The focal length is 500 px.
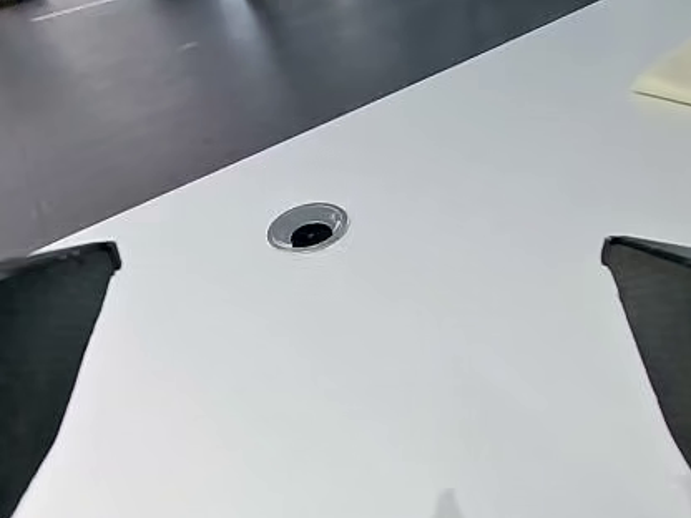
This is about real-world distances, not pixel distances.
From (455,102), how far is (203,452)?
42.0 centimetres

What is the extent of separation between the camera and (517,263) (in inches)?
11.90

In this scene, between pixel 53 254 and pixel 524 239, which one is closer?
pixel 53 254

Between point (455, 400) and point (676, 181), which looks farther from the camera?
point (676, 181)

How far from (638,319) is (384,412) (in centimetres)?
17.2

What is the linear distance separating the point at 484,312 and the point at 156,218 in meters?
0.30

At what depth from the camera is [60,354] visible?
0.09 metres

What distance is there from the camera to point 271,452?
0.782 feet

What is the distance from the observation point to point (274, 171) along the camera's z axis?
0.48 m

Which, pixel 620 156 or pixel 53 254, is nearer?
pixel 53 254

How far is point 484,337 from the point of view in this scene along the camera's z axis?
26.1 cm

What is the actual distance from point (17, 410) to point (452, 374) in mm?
202

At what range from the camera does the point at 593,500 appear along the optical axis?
18.5 cm

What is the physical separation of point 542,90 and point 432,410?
0.40 m

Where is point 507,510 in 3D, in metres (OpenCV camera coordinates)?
(0.062, 0.096, 0.189)

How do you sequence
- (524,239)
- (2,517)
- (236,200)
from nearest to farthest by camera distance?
(2,517), (524,239), (236,200)

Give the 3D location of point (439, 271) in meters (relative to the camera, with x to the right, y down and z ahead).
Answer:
(0.060, 0.008, 0.314)

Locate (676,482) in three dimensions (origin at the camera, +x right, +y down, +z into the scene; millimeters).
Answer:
(125, 85, 181)

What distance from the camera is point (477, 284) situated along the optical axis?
29.5cm

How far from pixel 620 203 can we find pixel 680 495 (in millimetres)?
206

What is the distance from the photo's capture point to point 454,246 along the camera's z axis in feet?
1.09

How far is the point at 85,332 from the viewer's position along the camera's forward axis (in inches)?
3.69

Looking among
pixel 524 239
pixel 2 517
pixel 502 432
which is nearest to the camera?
pixel 2 517
